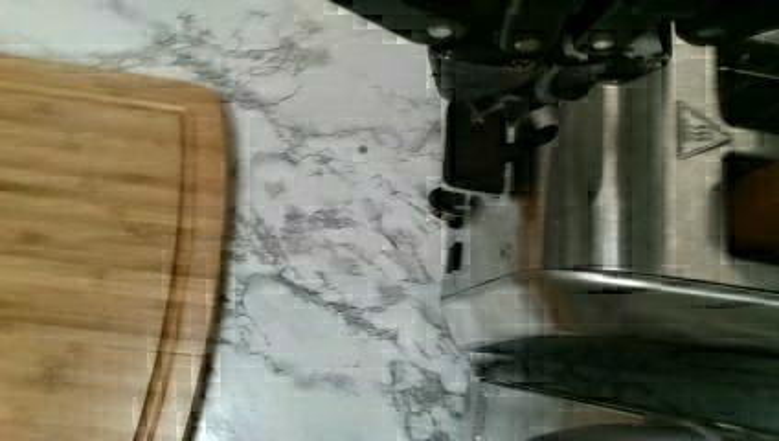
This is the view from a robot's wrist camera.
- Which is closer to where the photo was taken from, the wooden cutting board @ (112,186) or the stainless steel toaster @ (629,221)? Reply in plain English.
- Checking the wooden cutting board @ (112,186) against the stainless steel toaster @ (629,221), the one with less depth is the stainless steel toaster.
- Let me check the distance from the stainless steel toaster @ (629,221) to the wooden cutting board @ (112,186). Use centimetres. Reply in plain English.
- Measured in 3D, the distance from the stainless steel toaster @ (629,221) to the wooden cutting board @ (112,186) is 28.7 cm.
